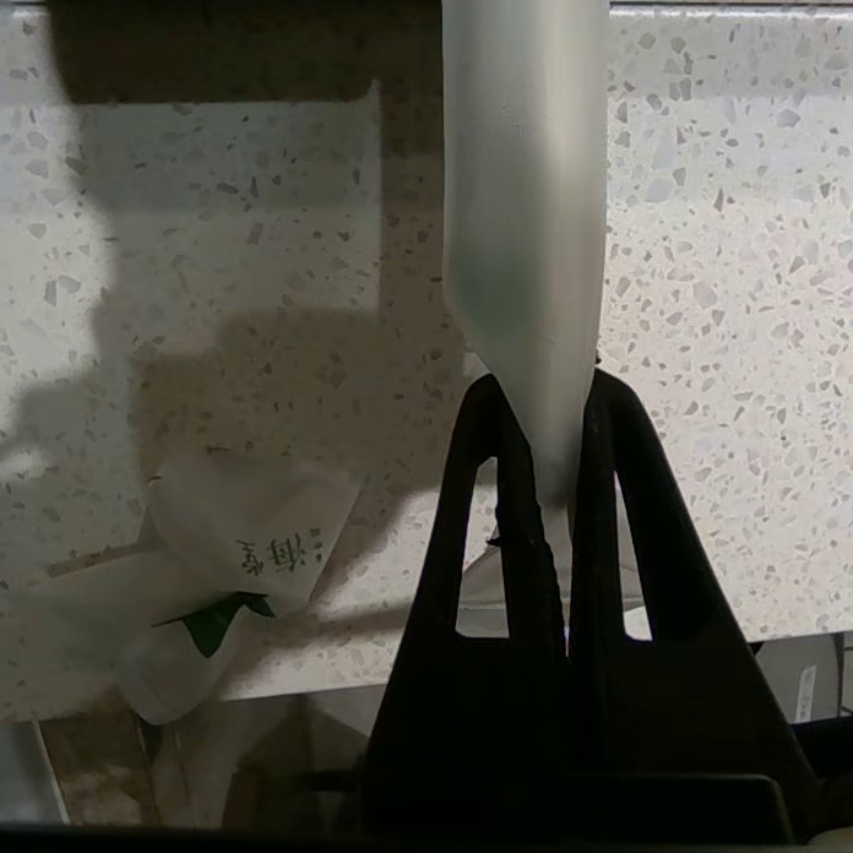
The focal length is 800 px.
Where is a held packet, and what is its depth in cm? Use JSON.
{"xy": [526, 201], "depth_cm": 10.8}
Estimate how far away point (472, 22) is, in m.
0.11
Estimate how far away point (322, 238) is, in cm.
19.4
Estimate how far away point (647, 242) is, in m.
0.20
